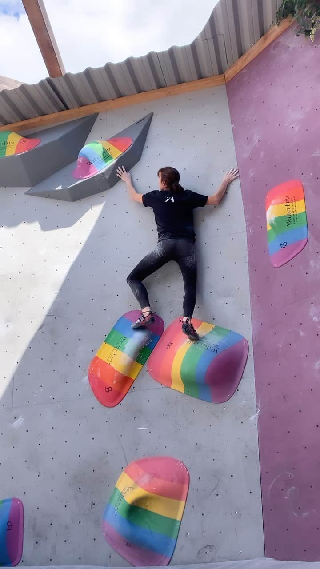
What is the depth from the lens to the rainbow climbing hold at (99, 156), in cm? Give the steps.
Edge pixels: (76, 178), (129, 137)
Real size parallel to the image plane ≈ 42.4 cm
Size in the image = sqrt((129 - 76)^2 + (178 - 137)^2) = 67 px
Focal length ≈ 500 px
Depth = focal length * real size / size in the image = 500 * 42.4 / 67 = 316.4 cm
